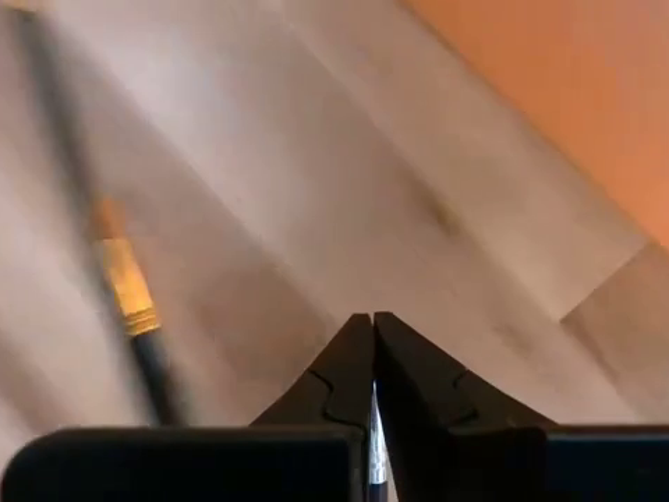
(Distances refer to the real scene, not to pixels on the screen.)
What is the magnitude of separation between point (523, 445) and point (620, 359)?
0.331 ft

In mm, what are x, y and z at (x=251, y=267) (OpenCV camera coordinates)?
(-23, 4, 123)

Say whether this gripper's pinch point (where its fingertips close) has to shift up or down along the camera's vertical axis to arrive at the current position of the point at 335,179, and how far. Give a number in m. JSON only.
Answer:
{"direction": "up", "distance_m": 0.038}

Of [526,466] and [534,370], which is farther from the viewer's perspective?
[534,370]

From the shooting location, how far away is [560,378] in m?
0.120

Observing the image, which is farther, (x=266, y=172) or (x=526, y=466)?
(x=266, y=172)

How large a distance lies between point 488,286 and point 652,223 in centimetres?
4.6

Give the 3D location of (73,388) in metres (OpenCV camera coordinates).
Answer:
(-0.074, 0.039, 0.127)

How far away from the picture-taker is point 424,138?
0.119 meters

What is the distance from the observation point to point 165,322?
0.125 m

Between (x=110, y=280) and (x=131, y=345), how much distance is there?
0.019 meters

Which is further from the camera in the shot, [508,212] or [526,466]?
[508,212]

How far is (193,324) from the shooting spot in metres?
0.124

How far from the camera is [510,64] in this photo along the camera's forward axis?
117 mm

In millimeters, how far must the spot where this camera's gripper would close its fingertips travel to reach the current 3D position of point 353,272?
19

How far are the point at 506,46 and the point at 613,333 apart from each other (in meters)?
0.081

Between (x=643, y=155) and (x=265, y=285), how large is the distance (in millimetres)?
105

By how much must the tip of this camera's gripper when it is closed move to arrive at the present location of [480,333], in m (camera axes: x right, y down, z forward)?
(0.028, 0.004, 0.011)

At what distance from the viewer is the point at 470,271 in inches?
4.72

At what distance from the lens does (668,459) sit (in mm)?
35

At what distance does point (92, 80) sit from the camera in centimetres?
12.4

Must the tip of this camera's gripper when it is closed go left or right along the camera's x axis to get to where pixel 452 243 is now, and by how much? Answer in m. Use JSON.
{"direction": "right", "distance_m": 0.021}

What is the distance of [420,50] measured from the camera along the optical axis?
0.118 m

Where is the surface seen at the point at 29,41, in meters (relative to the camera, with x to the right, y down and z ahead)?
(-0.085, -0.058, 0.124)

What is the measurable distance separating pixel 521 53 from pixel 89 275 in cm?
13.1
